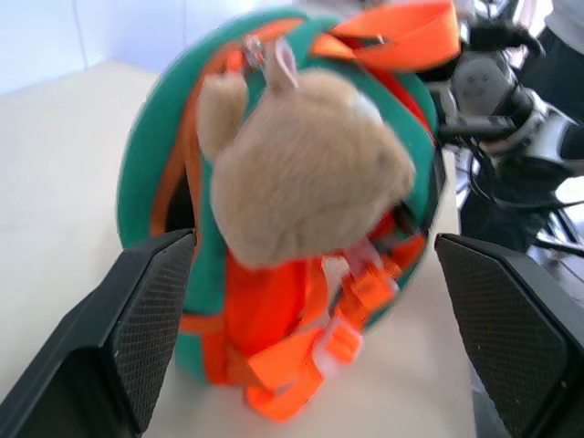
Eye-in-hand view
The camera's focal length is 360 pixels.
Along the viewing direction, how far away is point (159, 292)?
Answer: Roughly 3.0 inches.
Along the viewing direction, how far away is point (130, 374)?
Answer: Roughly 2.5 inches.
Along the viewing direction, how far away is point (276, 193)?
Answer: Roughly 4.8 inches.
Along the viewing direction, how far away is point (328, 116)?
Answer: Roughly 4.6 inches.
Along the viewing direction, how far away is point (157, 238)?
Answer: Roughly 3.6 inches.
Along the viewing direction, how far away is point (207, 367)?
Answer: Roughly 9.0 inches.
